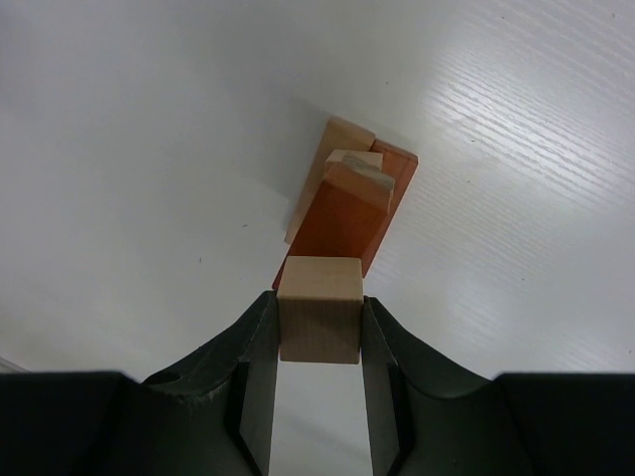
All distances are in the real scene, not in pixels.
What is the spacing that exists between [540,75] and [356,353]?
18.6 centimetres

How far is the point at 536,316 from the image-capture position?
0.275 meters

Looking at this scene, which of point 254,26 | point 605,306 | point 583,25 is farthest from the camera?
point 605,306

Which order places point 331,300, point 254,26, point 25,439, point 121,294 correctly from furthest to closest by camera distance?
point 121,294
point 254,26
point 331,300
point 25,439

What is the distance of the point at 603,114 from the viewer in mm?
216

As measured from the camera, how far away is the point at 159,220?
307 mm

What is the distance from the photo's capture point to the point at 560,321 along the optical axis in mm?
273

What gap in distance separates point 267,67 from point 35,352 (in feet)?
1.241

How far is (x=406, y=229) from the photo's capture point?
26.8cm

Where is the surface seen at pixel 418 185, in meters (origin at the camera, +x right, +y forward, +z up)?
(0.065, 0.254, 0.034)

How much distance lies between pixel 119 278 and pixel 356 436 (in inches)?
10.07

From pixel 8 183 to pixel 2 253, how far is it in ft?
0.247

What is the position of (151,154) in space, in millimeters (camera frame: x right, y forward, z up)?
(-119, 284, 60)

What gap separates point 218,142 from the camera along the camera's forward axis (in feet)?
0.885

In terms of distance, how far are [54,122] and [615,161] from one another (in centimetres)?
37.2

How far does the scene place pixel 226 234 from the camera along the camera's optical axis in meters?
0.299

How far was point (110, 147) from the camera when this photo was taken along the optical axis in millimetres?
289

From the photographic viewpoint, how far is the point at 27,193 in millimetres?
322

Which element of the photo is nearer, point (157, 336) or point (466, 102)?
point (466, 102)

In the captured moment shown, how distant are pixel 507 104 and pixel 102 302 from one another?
35.6 cm

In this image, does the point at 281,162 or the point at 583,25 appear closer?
the point at 583,25

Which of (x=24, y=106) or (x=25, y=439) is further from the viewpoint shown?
(x=24, y=106)

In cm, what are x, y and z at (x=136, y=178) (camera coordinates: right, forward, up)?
(-13.4, 29.5, 4.4)
